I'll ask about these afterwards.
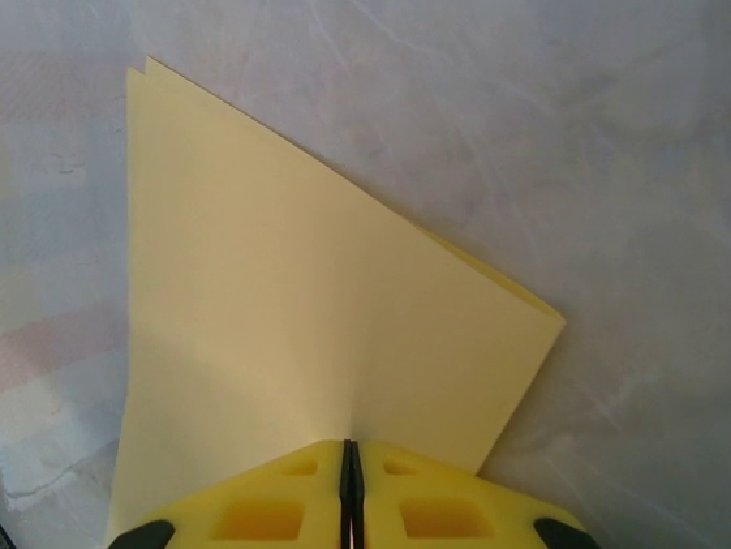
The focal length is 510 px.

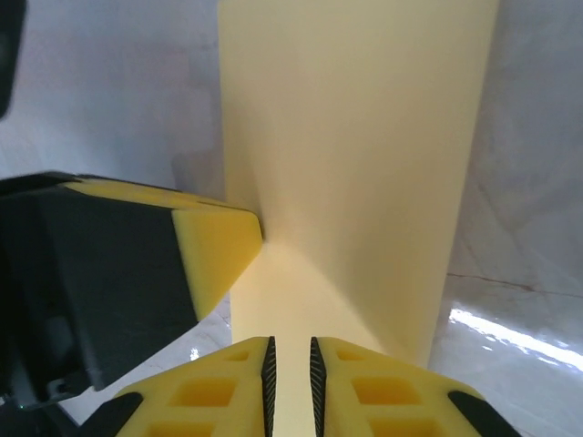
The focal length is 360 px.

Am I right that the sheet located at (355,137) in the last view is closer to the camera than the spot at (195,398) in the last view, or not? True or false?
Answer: False.
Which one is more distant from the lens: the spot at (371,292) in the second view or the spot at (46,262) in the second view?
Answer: The spot at (371,292) in the second view.
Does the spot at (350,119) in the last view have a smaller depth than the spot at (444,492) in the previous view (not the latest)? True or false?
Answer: False.
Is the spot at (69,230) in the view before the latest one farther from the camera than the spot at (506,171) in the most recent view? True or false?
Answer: True.
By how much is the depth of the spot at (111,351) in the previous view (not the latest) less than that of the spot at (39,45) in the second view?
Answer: 4 cm.
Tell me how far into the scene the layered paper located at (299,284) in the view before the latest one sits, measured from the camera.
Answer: About 9 cm.
